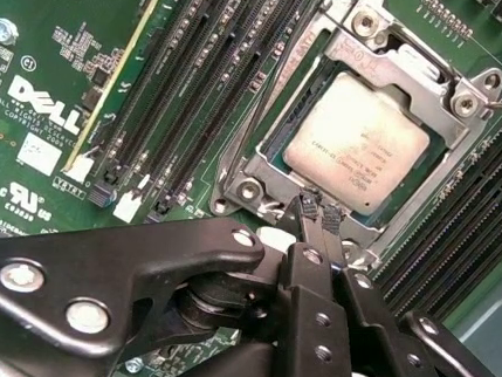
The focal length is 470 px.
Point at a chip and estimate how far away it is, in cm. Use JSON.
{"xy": [355, 146], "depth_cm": 16.7}
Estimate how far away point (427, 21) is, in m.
0.157
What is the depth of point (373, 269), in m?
0.195
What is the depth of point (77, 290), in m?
0.074
